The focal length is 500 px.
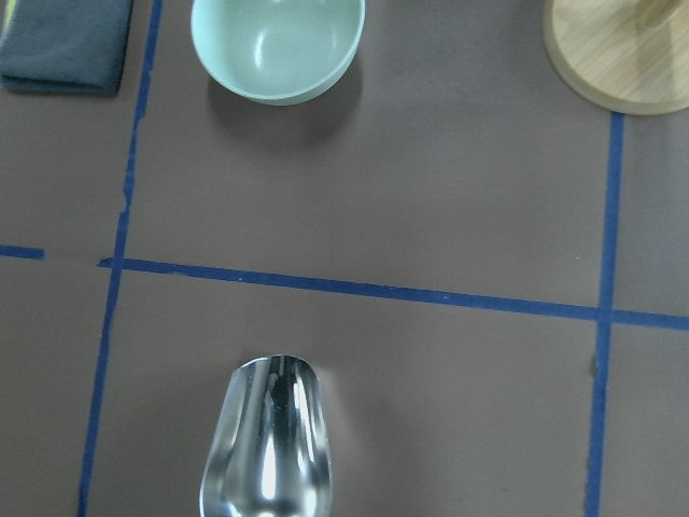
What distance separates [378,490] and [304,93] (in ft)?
1.014

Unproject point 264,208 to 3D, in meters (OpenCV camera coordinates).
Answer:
(-0.069, -0.041, 0.422)

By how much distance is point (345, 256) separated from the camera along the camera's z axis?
40.9 centimetres

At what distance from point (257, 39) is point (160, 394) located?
1.022 feet

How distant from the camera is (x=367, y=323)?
1.317ft

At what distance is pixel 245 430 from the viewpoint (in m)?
0.387

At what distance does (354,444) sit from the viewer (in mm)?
394

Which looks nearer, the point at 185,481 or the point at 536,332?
the point at 536,332

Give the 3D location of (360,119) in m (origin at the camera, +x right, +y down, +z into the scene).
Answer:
(0.012, -0.116, 0.417)

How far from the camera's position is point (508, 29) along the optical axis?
0.408 meters

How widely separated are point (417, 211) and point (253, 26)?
0.686 feet

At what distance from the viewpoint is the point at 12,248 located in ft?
1.482

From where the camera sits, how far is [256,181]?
0.425 meters

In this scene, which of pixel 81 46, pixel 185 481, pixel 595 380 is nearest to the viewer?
pixel 595 380

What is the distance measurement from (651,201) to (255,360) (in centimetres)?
33.3

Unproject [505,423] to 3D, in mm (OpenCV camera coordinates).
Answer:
(122, 128, 380)

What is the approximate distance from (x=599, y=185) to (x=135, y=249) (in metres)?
0.387

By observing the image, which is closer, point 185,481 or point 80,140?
point 185,481

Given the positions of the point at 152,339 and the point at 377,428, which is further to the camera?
the point at 152,339

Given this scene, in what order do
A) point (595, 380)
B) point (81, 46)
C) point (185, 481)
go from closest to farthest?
point (595, 380), point (185, 481), point (81, 46)

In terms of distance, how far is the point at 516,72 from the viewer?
0.404 meters

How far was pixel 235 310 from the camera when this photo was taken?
417mm

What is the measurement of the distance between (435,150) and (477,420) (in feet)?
0.710
